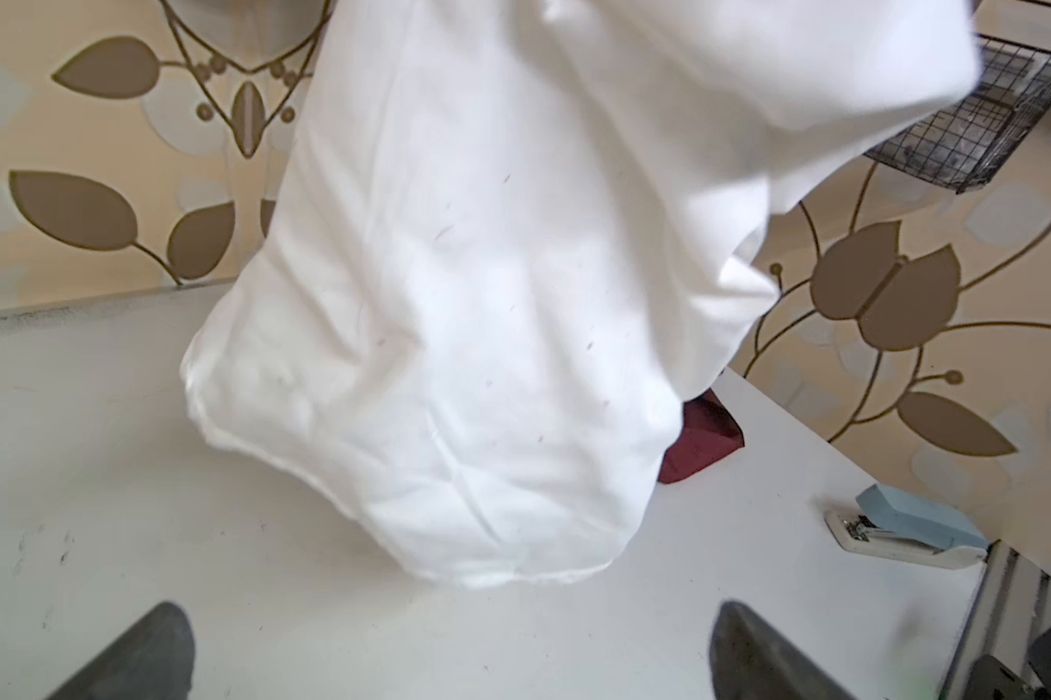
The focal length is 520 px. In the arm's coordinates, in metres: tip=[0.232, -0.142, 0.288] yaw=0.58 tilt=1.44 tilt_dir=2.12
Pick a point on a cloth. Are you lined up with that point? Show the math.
Cloth: at (468, 380)
Going straight down, the gripper lands: below the image
Offset right in the image ~ 0.017 m
Offset up in the image ~ 0.111 m
Image right, in the arm's axes = (cos(yaw), sin(yaw)) = (cos(0.58), sin(0.58)) = (0.836, 0.548)
Image up, in the arm's axes = (-sin(yaw), cos(yaw)) = (-0.548, 0.836)
Move = offset right * image right + offset up * image up = 0.017 * (0.836, 0.548) + 0.111 * (-0.548, 0.836) = (-0.047, 0.102) m
New position = tip + move = (0.232, -0.142) + (-0.047, 0.102) = (0.185, -0.040) m
Distance to move = sqrt((-0.047)**2 + 0.102**2) = 0.112 m
Lined up (within 0.02 m)? 0.112 >= 0.02, so no
